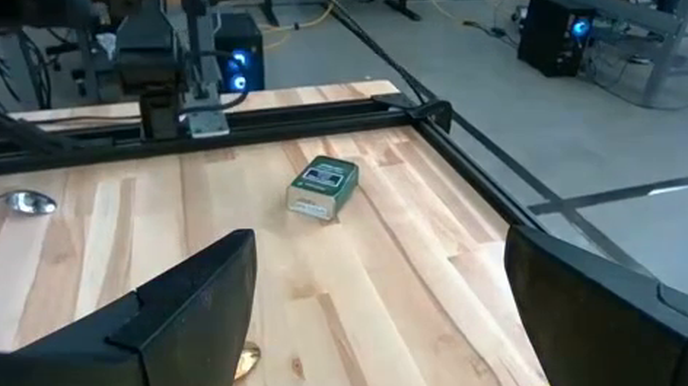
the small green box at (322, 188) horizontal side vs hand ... left
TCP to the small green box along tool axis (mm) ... 399
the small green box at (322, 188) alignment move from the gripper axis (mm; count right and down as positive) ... [-39, 147]
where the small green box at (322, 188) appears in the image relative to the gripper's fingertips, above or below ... above
